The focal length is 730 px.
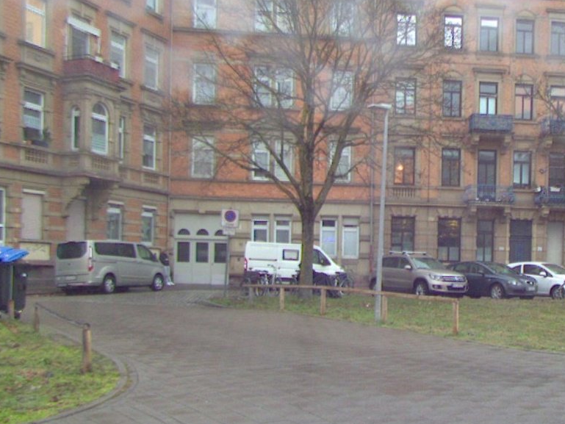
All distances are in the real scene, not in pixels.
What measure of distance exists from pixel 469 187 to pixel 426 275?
14574mm

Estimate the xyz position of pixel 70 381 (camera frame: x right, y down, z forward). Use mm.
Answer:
(-2296, 1802, 8236)

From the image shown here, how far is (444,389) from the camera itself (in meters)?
7.82

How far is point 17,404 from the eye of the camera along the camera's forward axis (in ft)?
23.4

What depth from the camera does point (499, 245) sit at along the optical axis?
37.6 meters

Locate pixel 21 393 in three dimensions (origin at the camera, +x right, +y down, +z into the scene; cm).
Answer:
(-260, 178, 764)

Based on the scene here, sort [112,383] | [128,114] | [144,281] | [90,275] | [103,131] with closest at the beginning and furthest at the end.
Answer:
[112,383] → [90,275] → [144,281] → [103,131] → [128,114]

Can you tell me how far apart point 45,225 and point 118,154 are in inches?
170

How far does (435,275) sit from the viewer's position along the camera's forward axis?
24.3m

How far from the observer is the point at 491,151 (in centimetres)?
3821

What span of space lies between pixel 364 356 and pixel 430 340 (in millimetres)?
2109

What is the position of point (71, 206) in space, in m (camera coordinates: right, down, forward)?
(-8.80, -0.16, 32.51)

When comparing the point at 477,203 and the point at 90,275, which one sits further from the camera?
the point at 477,203

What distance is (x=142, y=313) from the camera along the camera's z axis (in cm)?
1845

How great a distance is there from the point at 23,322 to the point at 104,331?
2.56 m

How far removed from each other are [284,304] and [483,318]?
6.16 meters

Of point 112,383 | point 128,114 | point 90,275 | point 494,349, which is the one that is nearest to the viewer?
point 112,383

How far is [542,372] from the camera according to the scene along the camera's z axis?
29.4 feet

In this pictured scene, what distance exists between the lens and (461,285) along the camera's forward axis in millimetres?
24321

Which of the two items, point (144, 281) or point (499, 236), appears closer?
point (144, 281)

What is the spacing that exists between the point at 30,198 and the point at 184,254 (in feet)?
31.0

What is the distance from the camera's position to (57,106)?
31.7 meters

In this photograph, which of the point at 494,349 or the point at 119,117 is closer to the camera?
the point at 494,349
